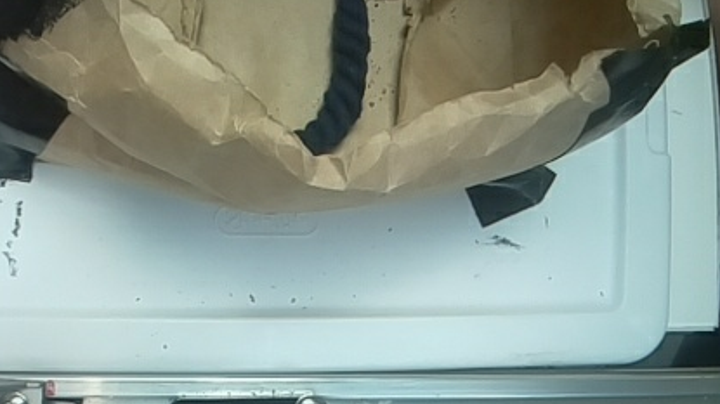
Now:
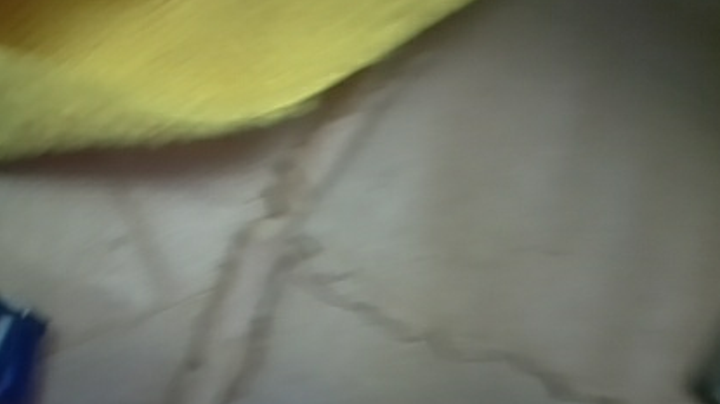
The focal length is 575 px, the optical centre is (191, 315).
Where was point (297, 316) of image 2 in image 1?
[208, 12]
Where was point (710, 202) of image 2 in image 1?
out of view
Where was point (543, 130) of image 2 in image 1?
out of view
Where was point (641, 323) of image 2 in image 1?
out of view
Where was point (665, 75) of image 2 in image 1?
out of view
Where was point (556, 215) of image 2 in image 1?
out of view
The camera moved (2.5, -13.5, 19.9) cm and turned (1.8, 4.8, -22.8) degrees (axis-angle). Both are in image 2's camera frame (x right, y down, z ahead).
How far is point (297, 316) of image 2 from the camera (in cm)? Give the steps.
In image 1: (208, 12)
Lens distortion: small
Without the rotation = (208, 12) rotated by (-1.8, -4.8, 22.8) degrees = (271, 56)
Disparity in y = 56 - 316 = -260 px
Pixels from centre = 56 - 315 = -259 px
Depth = (focal length * move down - pixels from centre * move ahead) / disparity = (575 * (-13.5) - (-259) * 19.9) / (-260) = (-7762.5 - (-5154.1)) / (-260) = -2608.4 / (-260) = 10.0 cm
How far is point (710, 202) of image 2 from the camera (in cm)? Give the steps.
In image 1: out of view, so can't triangulate
Estimated depth: about 10.3 cm
